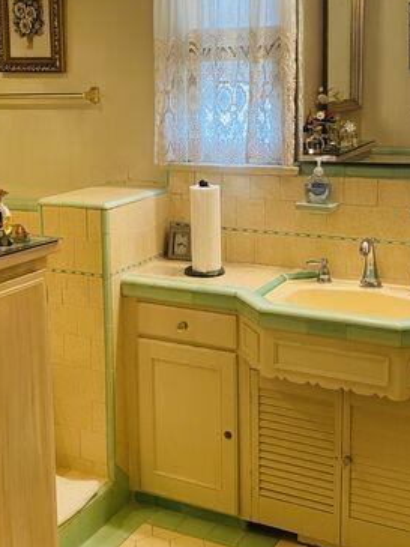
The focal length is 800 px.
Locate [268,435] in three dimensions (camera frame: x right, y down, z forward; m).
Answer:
(0.21, 0.55, 2.82)

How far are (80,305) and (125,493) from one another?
76 cm

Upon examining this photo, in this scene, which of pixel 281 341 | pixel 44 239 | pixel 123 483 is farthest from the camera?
pixel 123 483

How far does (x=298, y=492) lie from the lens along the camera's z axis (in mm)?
2813

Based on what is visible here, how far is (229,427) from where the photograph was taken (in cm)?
287

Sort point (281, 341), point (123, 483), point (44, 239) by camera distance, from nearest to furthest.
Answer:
1. point (44, 239)
2. point (281, 341)
3. point (123, 483)

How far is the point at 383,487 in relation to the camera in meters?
2.67

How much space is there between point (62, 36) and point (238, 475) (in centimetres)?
188

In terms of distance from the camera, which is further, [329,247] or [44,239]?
[329,247]

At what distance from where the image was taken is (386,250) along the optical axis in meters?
2.93

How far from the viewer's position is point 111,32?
3191 mm

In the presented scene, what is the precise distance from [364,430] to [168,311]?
2.53ft

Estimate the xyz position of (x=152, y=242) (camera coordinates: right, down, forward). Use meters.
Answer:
(-0.21, -0.12, 3.15)

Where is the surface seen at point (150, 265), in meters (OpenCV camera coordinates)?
(-0.21, -0.03, 3.11)

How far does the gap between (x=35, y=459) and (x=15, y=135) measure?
71.0 inches

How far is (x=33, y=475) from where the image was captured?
2072mm

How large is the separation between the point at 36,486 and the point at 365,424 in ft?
3.63

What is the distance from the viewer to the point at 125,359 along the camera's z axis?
301 cm

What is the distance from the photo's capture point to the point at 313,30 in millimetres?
2862

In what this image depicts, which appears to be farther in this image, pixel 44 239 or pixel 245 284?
pixel 245 284

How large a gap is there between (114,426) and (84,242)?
0.71 m

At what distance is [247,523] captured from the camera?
298 centimetres

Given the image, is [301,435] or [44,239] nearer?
[44,239]
